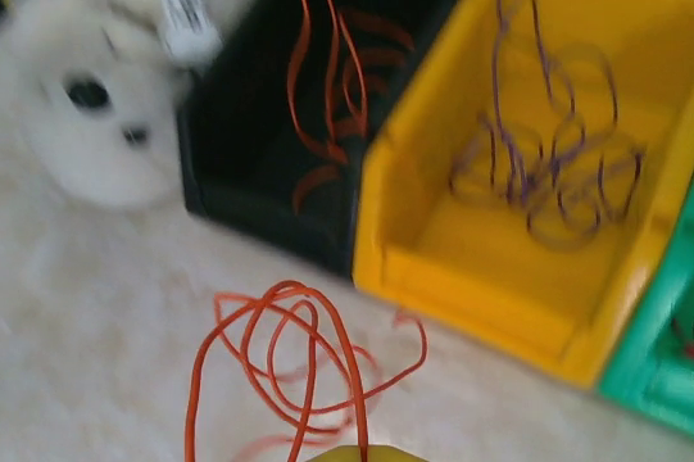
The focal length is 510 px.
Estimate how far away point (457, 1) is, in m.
0.245
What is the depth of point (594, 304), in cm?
24.4
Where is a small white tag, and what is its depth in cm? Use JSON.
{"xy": [191, 39], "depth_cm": 28.7}
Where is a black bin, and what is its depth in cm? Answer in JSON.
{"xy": [245, 161], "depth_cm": 31.5}
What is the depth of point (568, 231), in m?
0.265
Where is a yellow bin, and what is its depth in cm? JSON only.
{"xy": [576, 286], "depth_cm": 25.4}
